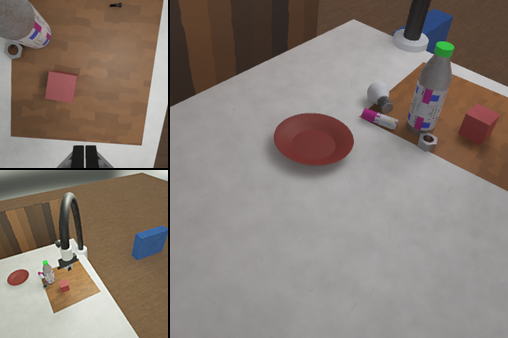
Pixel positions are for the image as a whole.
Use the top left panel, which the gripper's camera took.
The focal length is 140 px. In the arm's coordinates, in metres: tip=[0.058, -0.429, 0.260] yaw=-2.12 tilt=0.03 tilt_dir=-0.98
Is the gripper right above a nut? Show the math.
Nut: at (9, 50)
Going straight down, the gripper lands at: (82, 100)
Offset right in the picture: about -0.143 m
Offset up in the picture: about 0.104 m
Picture right, in the arm's axes = (cos(yaw), sin(yaw)) = (cos(-2.12), sin(-2.12)) = (-0.522, -0.853)
Picture up, in the arm's axes = (-sin(yaw), cos(yaw)) = (0.853, -0.522)
Move = offset right * picture right + offset up * picture up = -0.143 * (-0.522, -0.853) + 0.104 * (0.853, -0.522) = (0.163, 0.068) m
Target = tip + move = (0.058, -0.429) + (0.163, 0.068) = (0.221, -0.361) m
Length of the move = sqrt(0.163^2 + 0.068^2) = 0.177 m
Lined up (within 0.02 m)? 0.177 >= 0.02, so no
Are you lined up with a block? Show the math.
Block: at (61, 86)
Going straight down, the gripper lands at: (82, 100)
Offset right in the picture: about -0.038 m
Offset up in the picture: about 0.038 m
Picture right, in the arm's axes = (cos(yaw), sin(yaw)) = (cos(-2.12), sin(-2.12)) = (-0.522, -0.853)
Picture up, in the arm's axes = (-sin(yaw), cos(yaw)) = (0.853, -0.522)
Move = offset right * picture right + offset up * picture up = -0.038 * (-0.522, -0.853) + 0.038 * (0.853, -0.522) = (0.052, 0.013) m
Target = tip + move = (0.058, -0.429) + (0.052, 0.013) = (0.110, -0.416) m
Length of the move = sqrt(0.052^2 + 0.013^2) = 0.054 m
Lined up (within 0.02 m)? 0.054 >= 0.02, so no
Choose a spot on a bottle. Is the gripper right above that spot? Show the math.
Bottle: at (14, 21)
Going straight down, the gripper lands at: (82, 100)
Offset right in the picture: about -0.072 m
Offset up in the picture: about 0.119 m
Picture right, in the arm's axes = (cos(yaw), sin(yaw)) = (cos(-2.12), sin(-2.12)) = (-0.522, -0.853)
Picture up, in the arm's axes = (-sin(yaw), cos(yaw)) = (0.853, -0.522)
Move = offset right * picture right + offset up * picture up = -0.072 * (-0.522, -0.853) + 0.119 * (0.853, -0.522) = (0.139, -0.001) m
Target = tip + move = (0.058, -0.429) + (0.139, -0.001) = (0.197, -0.430) m
Length of the move = sqrt(0.139^2 + (-0.001)^2) = 0.139 m
Lined up (within 0.02 m)? 0.139 >= 0.02, so no
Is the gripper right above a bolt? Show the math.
Bolt: at (116, 5)
Going straight down, the gripper lands at: (82, 100)
Offset right in the picture: about 0.064 m
Offset up in the picture: about 0.186 m
Picture right, in the arm's axes = (cos(yaw), sin(yaw)) = (cos(-2.12), sin(-2.12)) = (-0.522, -0.853)
Picture up, in the arm's axes = (-sin(yaw), cos(yaw)) = (0.853, -0.522)
Move = offset right * picture right + offset up * picture up = 0.064 * (-0.522, -0.853) + 0.186 * (0.853, -0.522) = (0.125, -0.152) m
Target = tip + move = (0.058, -0.429) + (0.125, -0.152) = (0.183, -0.581) m
Length of the move = sqrt(0.125^2 + (-0.152)^2) = 0.197 m
Lined up (within 0.02 m)? 0.197 >= 0.02, so no
